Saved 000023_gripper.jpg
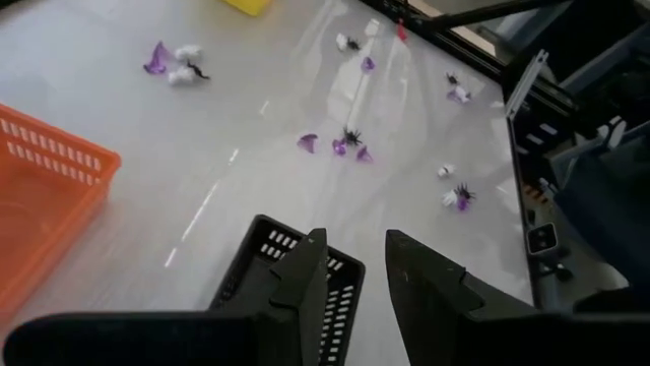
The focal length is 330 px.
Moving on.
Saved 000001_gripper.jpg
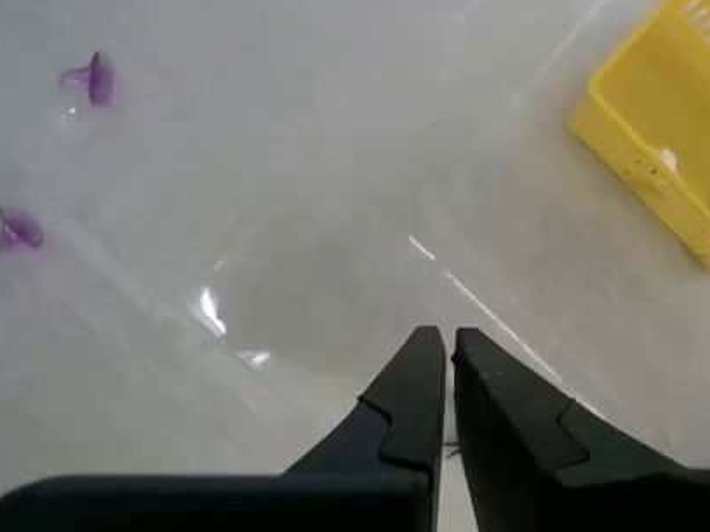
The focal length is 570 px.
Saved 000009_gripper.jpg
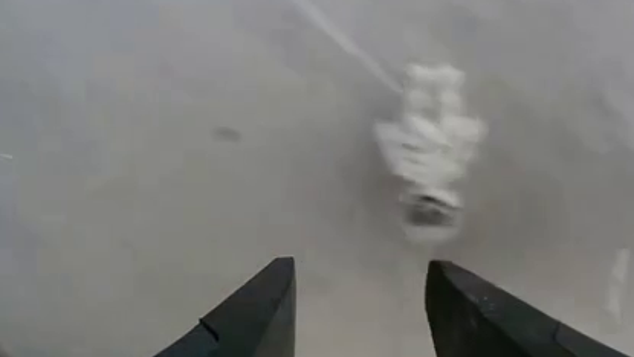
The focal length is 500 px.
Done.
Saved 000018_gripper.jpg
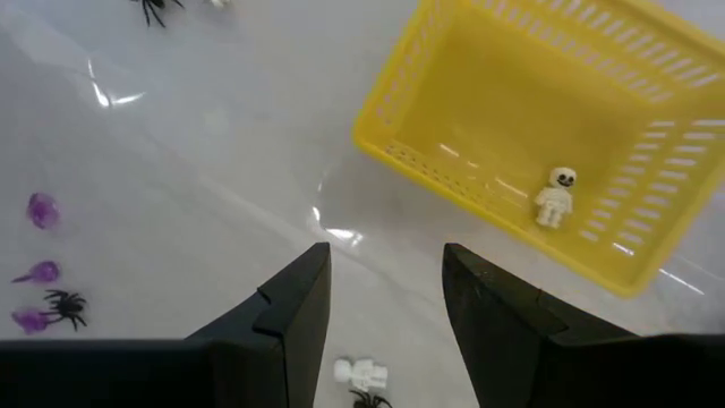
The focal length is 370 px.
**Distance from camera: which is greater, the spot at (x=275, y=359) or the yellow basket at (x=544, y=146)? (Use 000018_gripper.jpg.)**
The yellow basket at (x=544, y=146)

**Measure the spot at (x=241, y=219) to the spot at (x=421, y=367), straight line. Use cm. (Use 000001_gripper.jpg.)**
21.5 cm

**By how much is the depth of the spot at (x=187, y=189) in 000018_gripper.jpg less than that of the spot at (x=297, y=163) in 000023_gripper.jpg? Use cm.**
16.4 cm

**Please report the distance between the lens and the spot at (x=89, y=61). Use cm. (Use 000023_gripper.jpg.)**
35.9 cm

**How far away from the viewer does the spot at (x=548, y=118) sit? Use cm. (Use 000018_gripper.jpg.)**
21.5 cm

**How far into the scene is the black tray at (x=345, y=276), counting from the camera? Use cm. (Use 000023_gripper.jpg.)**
31.5 cm

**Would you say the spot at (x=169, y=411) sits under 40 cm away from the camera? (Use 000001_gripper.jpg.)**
Yep

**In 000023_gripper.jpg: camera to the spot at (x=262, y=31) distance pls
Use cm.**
50.3 cm

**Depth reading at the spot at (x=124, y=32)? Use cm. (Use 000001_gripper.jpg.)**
28.5 cm

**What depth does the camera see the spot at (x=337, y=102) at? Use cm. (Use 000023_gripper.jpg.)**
49.0 cm

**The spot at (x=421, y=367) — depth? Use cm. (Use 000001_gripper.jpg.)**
8.6 cm

